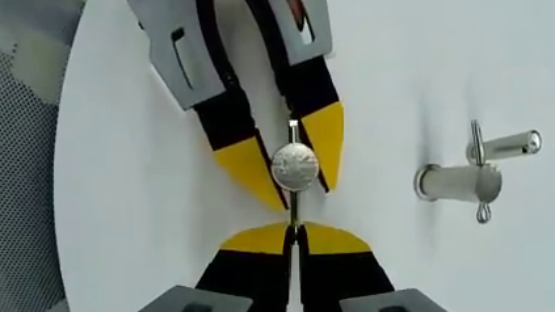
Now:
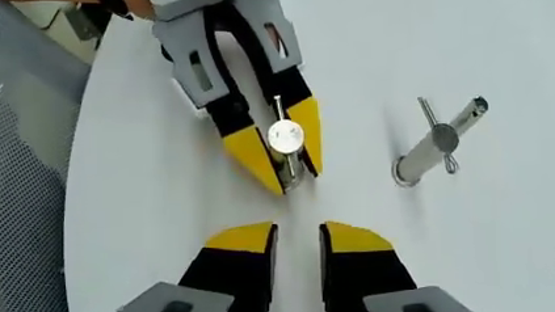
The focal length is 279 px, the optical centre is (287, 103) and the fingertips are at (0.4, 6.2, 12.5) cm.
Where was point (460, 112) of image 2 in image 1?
[505, 136]
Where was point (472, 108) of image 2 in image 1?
[524, 142]
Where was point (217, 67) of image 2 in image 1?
[209, 53]
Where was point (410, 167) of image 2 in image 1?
[436, 186]
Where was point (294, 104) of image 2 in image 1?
[313, 112]
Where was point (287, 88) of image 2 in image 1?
[307, 88]
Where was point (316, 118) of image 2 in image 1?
[340, 130]
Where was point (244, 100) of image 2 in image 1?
[246, 98]
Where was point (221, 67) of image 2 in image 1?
[215, 53]
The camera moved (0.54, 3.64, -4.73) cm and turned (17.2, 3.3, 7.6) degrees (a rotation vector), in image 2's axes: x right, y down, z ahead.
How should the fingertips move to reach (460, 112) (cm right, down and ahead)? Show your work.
Match in image 1: (505, 136)
Lens distortion: large, but it has little effect on this depth
Without the rotation = (505, 136) rotated by (-17.2, -3.3, -7.6) degrees = (502, 193)
Shift in y = 193 - 112 = 81 px
Pixels from centre = 193 - 103 = 90 px
Depth = (focal length * move down - pixels from centre * move ahead) / shift = (279 * 3.64 - 90 * (-4.73)) / 81 = (1015.56 - (-425.7)) / 81 = 1441.26 / 81 = 17.8 cm
Right of the camera ≈ 12.8 cm
Down from the camera ≈ 0.7 cm
Offset = (right, down, depth) - fingertips = (12.8, 0.7, 17.8) - (0.4, 6.2, 12.5) = (12.4, -5.5, 5.3) cm
If I closed now, would that point be between the fingertips? no
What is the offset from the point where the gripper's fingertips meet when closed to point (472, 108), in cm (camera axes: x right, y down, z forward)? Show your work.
Match in image 1: (524, 142)
Lens distortion: large, but it has little effect on this depth
Without the rotation = (524, 142) rotated by (-17.2, -3.3, -7.6) degrees = (522, 196)
Shift in y = 196 - 108 = 88 px
Pixels from centre = 196 - 103 = 93 px
Depth = (focal length * move down - pixels from centre * move ahead) / shift = (279 * 3.64 - 93 * (-4.73)) / 88 = (1015.56 - (-439.89)) / 88 = 1455.45 / 88 = 16.5 cm
Right of the camera ≈ 13.1 cm
Down from the camera ≈ 0.3 cm
Offset = (right, down, depth) - fingertips = (13.1, 0.3, 16.5) - (0.4, 6.2, 12.5) = (12.7, -5.9, 4.0) cm
If I closed now, would that point be between the fingertips? no
